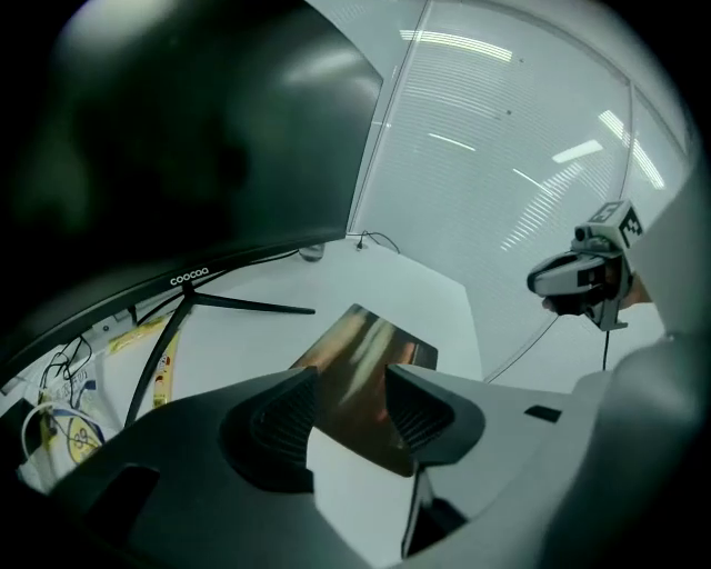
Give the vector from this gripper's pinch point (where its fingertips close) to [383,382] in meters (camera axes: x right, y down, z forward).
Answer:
(0.035, 0.090, 0.112)

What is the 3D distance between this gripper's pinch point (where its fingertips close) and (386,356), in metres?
0.173

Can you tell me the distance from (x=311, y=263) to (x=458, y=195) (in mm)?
663

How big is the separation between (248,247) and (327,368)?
0.193 meters

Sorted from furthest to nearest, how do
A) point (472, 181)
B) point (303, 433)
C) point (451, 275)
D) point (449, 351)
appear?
point (451, 275) → point (472, 181) → point (449, 351) → point (303, 433)

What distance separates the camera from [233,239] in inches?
6.61

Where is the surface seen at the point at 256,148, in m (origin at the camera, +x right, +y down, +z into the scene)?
(-0.105, -0.146, 0.134)

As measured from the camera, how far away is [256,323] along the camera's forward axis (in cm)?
24.0

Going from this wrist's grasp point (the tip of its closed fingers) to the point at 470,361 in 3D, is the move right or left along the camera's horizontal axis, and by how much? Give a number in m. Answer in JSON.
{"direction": "right", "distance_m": 0.241}

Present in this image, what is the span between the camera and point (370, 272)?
50.6 cm

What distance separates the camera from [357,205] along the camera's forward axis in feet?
2.591

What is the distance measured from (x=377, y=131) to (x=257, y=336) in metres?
0.883

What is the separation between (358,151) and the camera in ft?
0.885

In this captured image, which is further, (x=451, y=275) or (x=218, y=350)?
(x=451, y=275)

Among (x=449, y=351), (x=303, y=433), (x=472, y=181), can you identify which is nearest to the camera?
(x=303, y=433)

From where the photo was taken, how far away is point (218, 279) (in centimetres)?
28.7

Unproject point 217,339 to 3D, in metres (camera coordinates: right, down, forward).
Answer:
(-0.195, 0.078, 0.193)

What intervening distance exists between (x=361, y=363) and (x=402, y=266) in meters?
0.477

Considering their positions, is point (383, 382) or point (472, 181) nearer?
point (383, 382)

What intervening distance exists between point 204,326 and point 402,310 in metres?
0.390

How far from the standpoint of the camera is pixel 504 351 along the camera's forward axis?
0.704 meters

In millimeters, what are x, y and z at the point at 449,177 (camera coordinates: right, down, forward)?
(403, -458, 585)

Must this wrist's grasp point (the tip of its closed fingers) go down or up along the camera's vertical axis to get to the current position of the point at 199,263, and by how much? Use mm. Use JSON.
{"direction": "up", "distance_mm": 76}

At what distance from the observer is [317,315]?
300 millimetres

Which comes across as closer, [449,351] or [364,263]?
[449,351]

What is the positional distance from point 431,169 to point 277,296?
77.3 centimetres

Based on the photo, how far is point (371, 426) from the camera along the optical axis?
166mm
